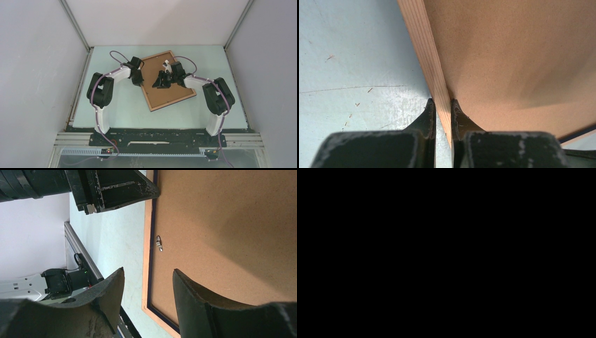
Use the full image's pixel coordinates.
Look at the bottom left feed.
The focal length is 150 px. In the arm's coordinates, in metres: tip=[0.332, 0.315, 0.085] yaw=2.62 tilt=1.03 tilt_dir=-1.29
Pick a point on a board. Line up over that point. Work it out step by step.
Board: at (227, 233)
Where the gripper would land: (191, 258)
Gap right in the picture ~ 0.041 m
Gap up in the picture ~ 0.035 m
Picture right, in the arm's axes = (cos(yaw), sin(yaw)) = (cos(2.62), sin(2.62)) = (-0.867, 0.498)
Picture up, in the arm's axes = (-sin(yaw), cos(yaw)) = (-0.498, -0.867)
Move = gap right * picture right + gap up * picture up = 0.041 * (-0.867, 0.498) + 0.035 * (-0.498, -0.867) = (-0.053, -0.010) m
New position = tip + move = (0.332, 0.315) + (-0.053, -0.010) = (0.279, 0.305) m
Distance to move = sqrt((-0.053)**2 + (-0.010)**2) = 0.054 m
Lined up before moving (within 0.02 m)? 0.054 >= 0.02, so no
